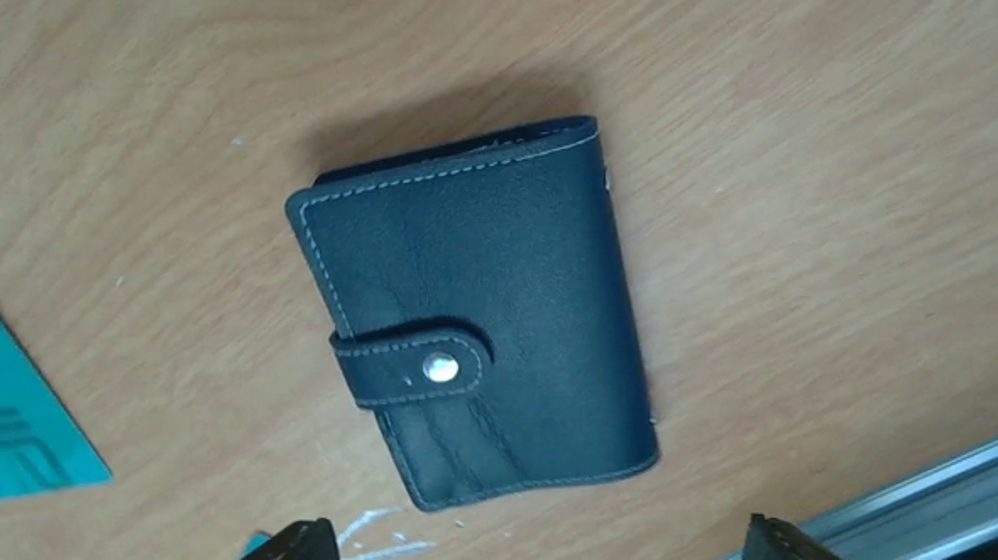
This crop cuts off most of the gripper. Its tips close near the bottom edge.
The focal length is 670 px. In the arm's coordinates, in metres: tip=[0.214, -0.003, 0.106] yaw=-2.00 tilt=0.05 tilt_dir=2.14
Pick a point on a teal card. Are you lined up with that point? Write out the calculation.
Teal card: pixel (46, 454)
Going straight down, the gripper lands at: (550, 301)
Error right in the picture ~ -0.167 m
Error up in the picture ~ -0.066 m
Picture right, in the arm's axes = (cos(yaw), sin(yaw)) = (cos(-2.00), sin(-2.00)) = (-0.416, -0.909)
Picture up, in the arm's axes = (-sin(yaw), cos(yaw)) = (0.909, -0.416)
Move = error right * picture right + error up * picture up = -0.167 * (-0.416, -0.909) + (-0.066) * (0.909, -0.416) = (0.009, 0.179) m
Target = tip + move = (0.214, -0.003) + (0.009, 0.179) = (0.223, 0.176) m
Length of the move = sqrt(0.009**2 + 0.179**2) = 0.179 m
Lined up (within 0.02 m)? 0.179 >= 0.02, so no
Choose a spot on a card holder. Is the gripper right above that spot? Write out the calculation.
Card holder: pixel (464, 259)
Going straight down, the gripper lands at: (550, 301)
Error right in the picture ~ -0.022 m
Error up in the picture ~ 0.011 m
Picture right, in the arm's axes = (cos(yaw), sin(yaw)) = (cos(-2.00), sin(-2.00)) = (-0.416, -0.909)
Picture up, in the arm's axes = (-sin(yaw), cos(yaw)) = (0.909, -0.416)
Move = error right * picture right + error up * picture up = -0.022 * (-0.416, -0.909) + 0.011 * (0.909, -0.416) = (0.019, 0.015) m
Target = tip + move = (0.214, -0.003) + (0.019, 0.015) = (0.233, 0.012) m
Length of the move = sqrt(0.019**2 + 0.015**2) = 0.024 m
Lined up (within 0.02 m)? 0.024 >= 0.02, so no
